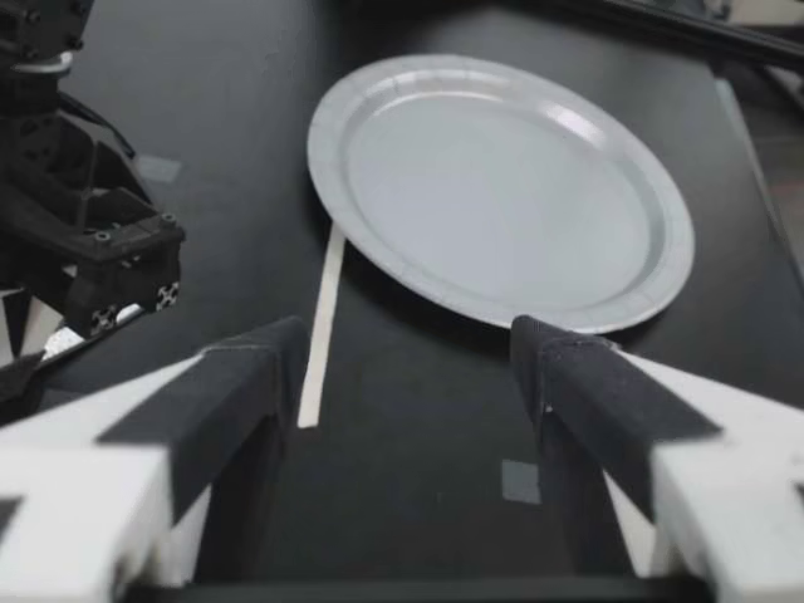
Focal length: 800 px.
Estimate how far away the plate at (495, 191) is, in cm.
50.6
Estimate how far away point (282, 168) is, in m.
0.49
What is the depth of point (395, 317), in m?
0.44
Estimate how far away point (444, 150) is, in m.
0.54
